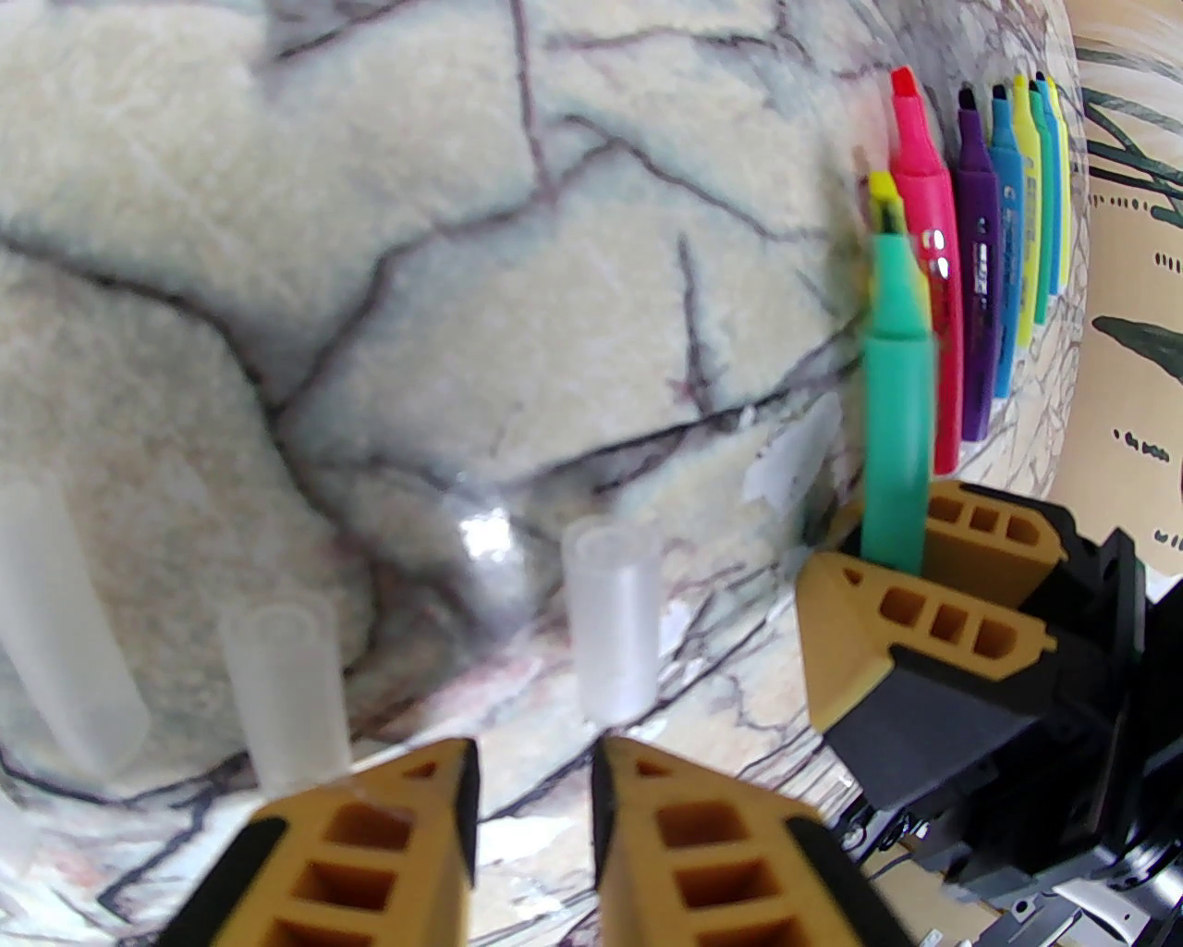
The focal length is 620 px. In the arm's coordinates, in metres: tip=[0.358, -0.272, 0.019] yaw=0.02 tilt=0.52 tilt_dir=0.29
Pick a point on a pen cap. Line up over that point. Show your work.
Pen cap: pixel (281, 652)
Where the gripper would land: (474, 702)
Offset right in the image: about -0.031 m
Offset up in the image: about 0.022 m
Image right, in the arm's axes = (cos(yaw), sin(yaw)) = (cos(0.02), sin(0.02)) = (1.000, 0.020)
Image up, in the arm's axes = (-sin(yaw), cos(yaw)) = (-0.020, 1.000)
Move = offset right * image right + offset up * image up = -0.031 * (1.000, 0.020) + 0.022 * (-0.020, 1.000) = (-0.031, 0.021) m
Target = tip + move = (0.358, -0.272) + (-0.031, 0.021) = (0.327, -0.251) m
Length of the move = sqrt((-0.031)^2 + 0.021^2) = 0.037 m
Lined up to begin with (within 0.02 m)? 0.037 >= 0.02, so no
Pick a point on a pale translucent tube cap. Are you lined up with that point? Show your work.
Pale translucent tube cap: pixel (610, 557)
Where the gripper would land: (474, 702)
Offset right in the image: about 0.021 m
Offset up in the image: about 0.028 m
Image right, in the arm's axes = (cos(yaw), sin(yaw)) = (cos(0.02), sin(0.02)) = (1.000, 0.020)
Image up, in the arm's axes = (-sin(yaw), cos(yaw)) = (-0.020, 1.000)
Move = offset right * image right + offset up * image up = 0.021 * (1.000, 0.020) + 0.028 * (-0.020, 1.000) = (0.020, 0.028) m
Target = tip + move = (0.358, -0.272) + (0.020, 0.028) = (0.378, -0.244) m
Length of the move = sqrt(0.020^2 + 0.028^2) = 0.034 m
Lined up (within 0.02 m)? 0.034 >= 0.02, so no
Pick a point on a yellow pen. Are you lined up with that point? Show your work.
Yellow pen: pixel (1032, 222)
Where the gripper would land: (474, 702)
Offset right in the image: about 0.227 m
Offset up in the image: about 0.109 m
Image right, in the arm's axes = (cos(yaw), sin(yaw)) = (cos(0.02), sin(0.02)) = (1.000, 0.020)
Image up, in the arm's axes = (-sin(yaw), cos(yaw)) = (-0.020, 1.000)
Move = offset right * image right + offset up * image up = 0.227 * (1.000, 0.020) + 0.109 * (-0.020, 1.000) = (0.225, 0.114) m
Target = tip + move = (0.358, -0.272) + (0.225, 0.114) = (0.583, -0.158) m
Length of the move = sqrt(0.225^2 + 0.114^2) = 0.252 m
Lined up (within 0.02 m)? 0.252 >= 0.02, so no
